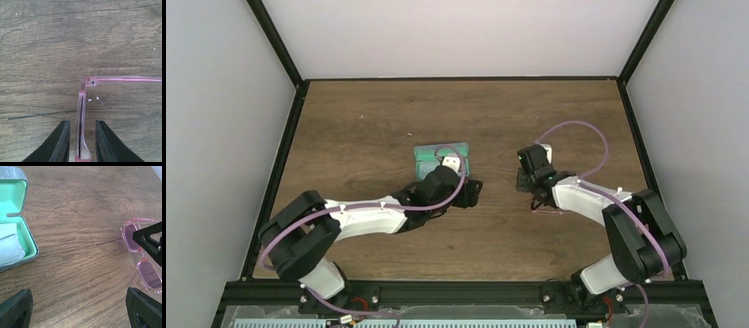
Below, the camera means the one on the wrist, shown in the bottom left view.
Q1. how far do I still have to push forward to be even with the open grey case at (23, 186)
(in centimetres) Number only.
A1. 8.8

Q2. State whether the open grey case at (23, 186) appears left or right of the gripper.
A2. left

